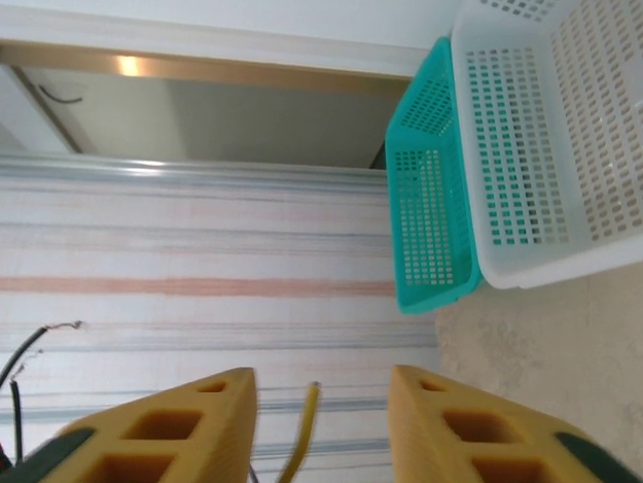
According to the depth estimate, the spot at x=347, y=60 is 69.6 cm from the camera.
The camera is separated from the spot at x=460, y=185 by 68.3 cm.
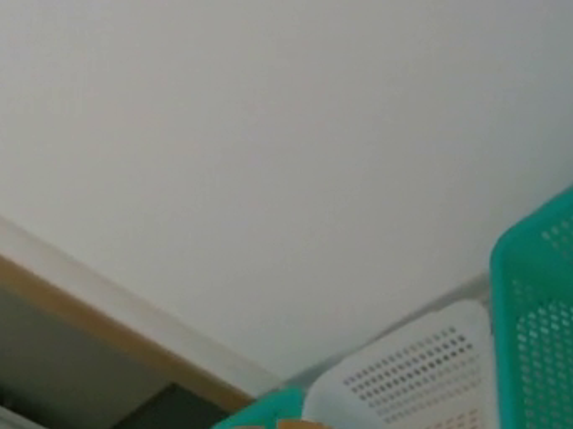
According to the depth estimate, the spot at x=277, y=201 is 71.9 cm from the camera.
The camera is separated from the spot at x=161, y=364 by 95.3 cm.
